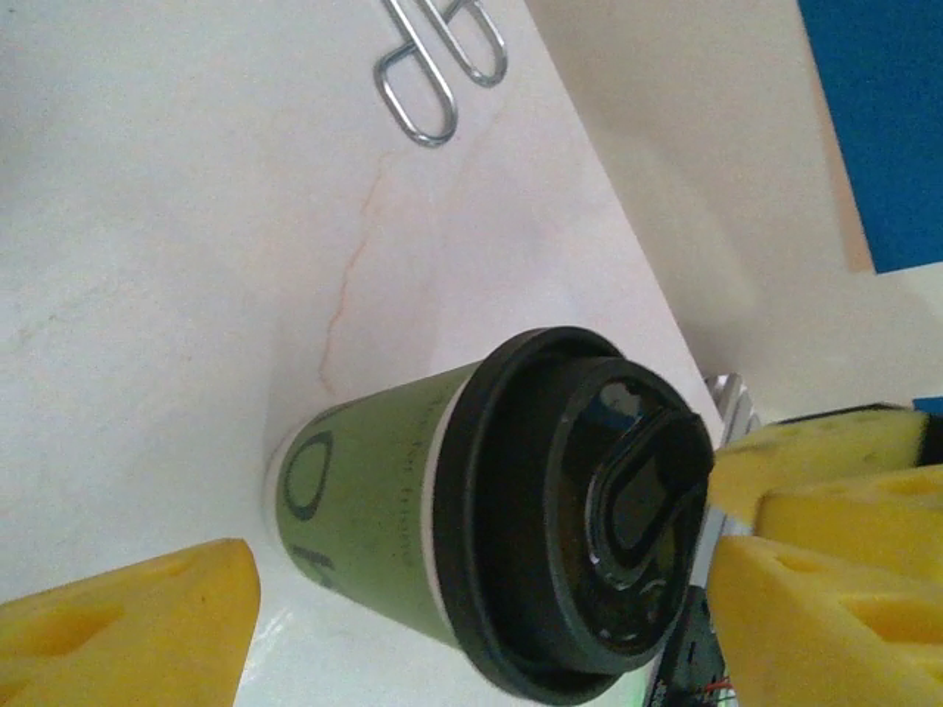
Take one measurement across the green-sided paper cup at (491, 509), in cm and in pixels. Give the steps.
Real size ≈ 8.3 cm
Endpoints: (422, 630), (592, 334)
Size in the image = √((592 − 422)² + (630 − 334)²) = 341 px
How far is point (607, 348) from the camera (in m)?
0.158
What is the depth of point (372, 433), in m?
0.153
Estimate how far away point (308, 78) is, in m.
0.233
